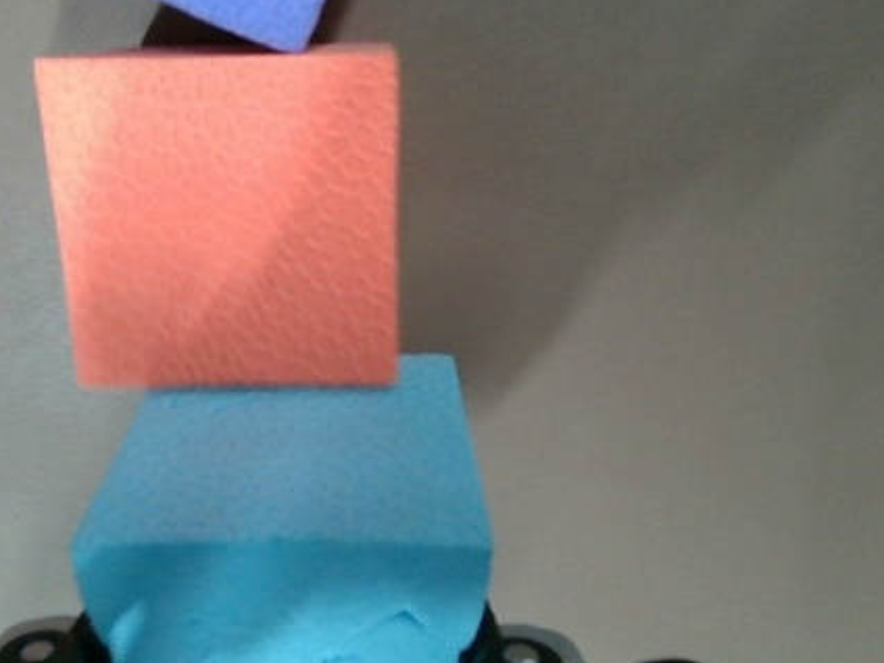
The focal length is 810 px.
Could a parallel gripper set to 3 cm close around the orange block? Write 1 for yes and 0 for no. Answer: 0
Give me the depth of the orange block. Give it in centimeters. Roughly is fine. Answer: Roughly 14 cm from the viewpoint.
